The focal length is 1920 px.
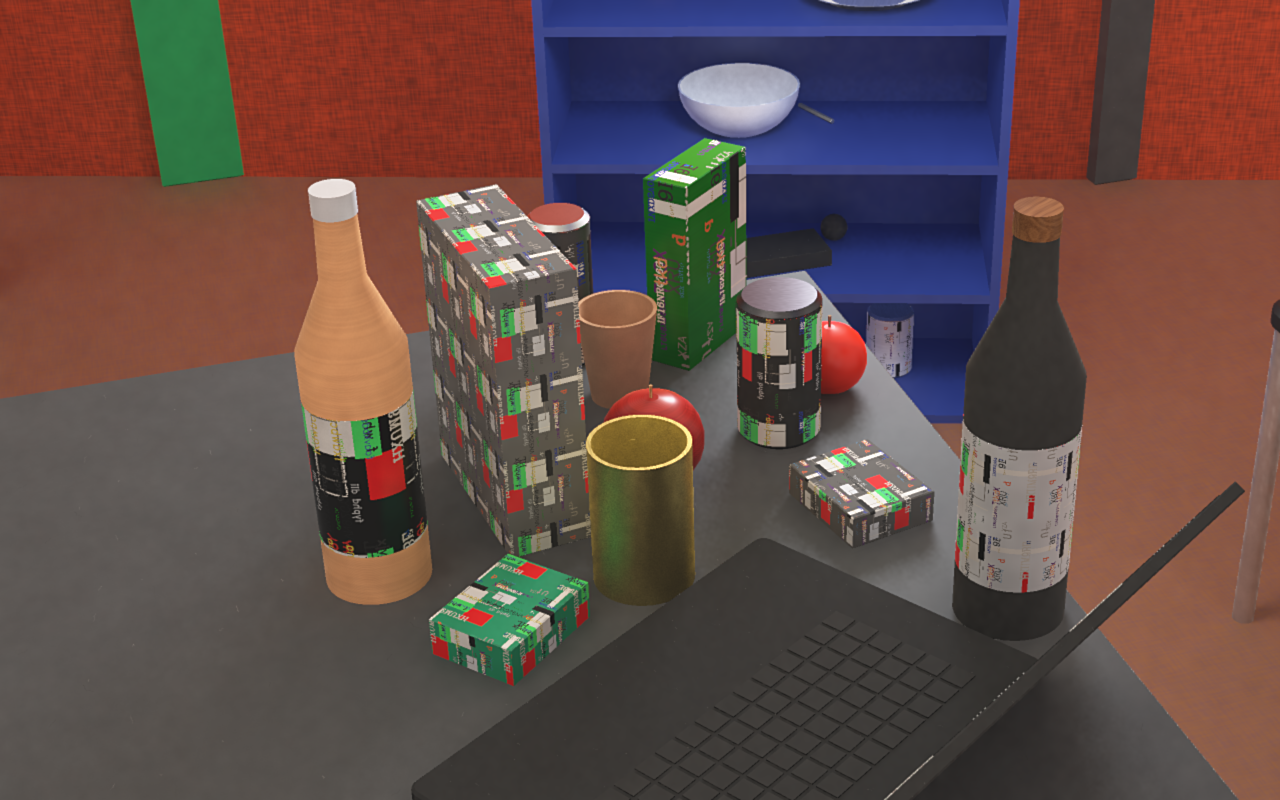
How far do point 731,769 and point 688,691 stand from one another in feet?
0.262

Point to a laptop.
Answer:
[770, 693]

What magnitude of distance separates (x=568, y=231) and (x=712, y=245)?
0.124 meters

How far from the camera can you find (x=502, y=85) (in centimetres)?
379.6

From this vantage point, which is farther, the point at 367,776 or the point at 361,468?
the point at 361,468

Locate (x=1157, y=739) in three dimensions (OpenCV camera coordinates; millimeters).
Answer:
(323, 212, 1198)

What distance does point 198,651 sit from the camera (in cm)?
131.0

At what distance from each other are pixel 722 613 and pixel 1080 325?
2.098 m

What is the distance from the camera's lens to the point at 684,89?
2.936m

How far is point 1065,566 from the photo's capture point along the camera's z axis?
1.279 m

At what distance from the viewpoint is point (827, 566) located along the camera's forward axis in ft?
4.430

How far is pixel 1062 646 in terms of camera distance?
0.972 meters

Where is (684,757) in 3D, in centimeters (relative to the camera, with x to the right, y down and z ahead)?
(2.7, 22.0, 118.1)

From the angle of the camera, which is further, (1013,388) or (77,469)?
(77,469)

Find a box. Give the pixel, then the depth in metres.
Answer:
[507,367], 1.316 metres

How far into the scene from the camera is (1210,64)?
3.651 meters

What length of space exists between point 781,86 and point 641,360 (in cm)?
149.1

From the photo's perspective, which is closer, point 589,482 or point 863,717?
point 863,717

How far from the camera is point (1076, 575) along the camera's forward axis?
2.645 metres
